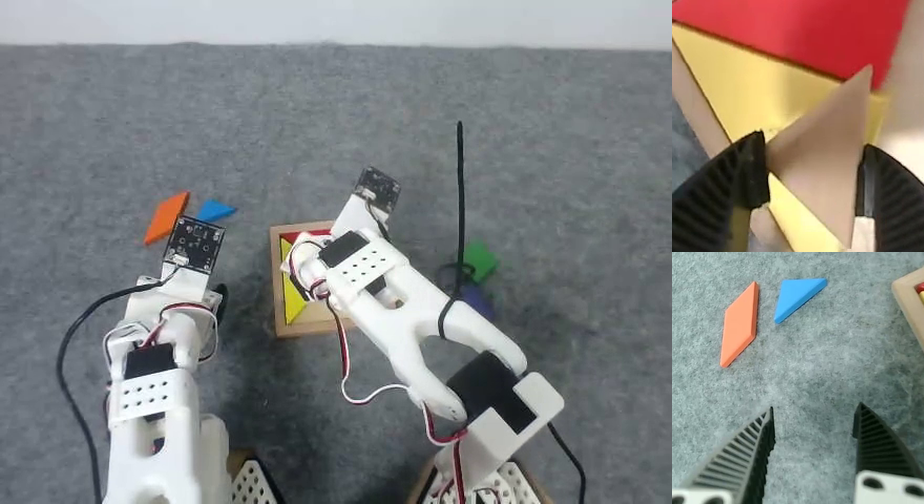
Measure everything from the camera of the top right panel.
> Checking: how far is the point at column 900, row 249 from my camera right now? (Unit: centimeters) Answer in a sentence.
Measured from the camera, the point at column 900, row 249 is 9 cm away.
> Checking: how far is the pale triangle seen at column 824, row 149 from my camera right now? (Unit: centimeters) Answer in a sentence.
Measured from the camera, the pale triangle seen at column 824, row 149 is 11 cm away.
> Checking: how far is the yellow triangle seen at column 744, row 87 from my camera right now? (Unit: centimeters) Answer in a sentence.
Measured from the camera, the yellow triangle seen at column 744, row 87 is 15 cm away.
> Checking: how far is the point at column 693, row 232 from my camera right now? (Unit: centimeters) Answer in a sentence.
Measured from the camera, the point at column 693, row 232 is 9 cm away.
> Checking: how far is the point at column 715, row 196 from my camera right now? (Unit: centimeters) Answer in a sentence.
Measured from the camera, the point at column 715, row 196 is 10 cm away.
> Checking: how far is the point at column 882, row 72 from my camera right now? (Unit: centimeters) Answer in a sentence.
Measured from the camera, the point at column 882, row 72 is 13 cm away.
